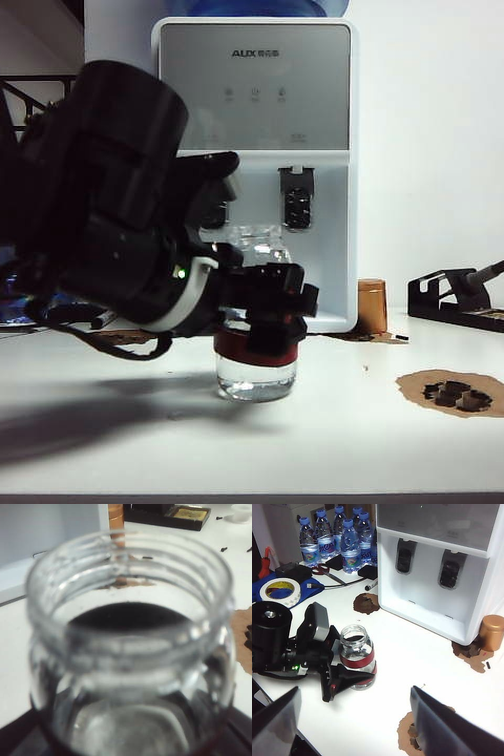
Query: In 3D, how far are the fingertips from the bottle located at (357, 658)? Answer in a sentence.
Result: It's 312 mm.
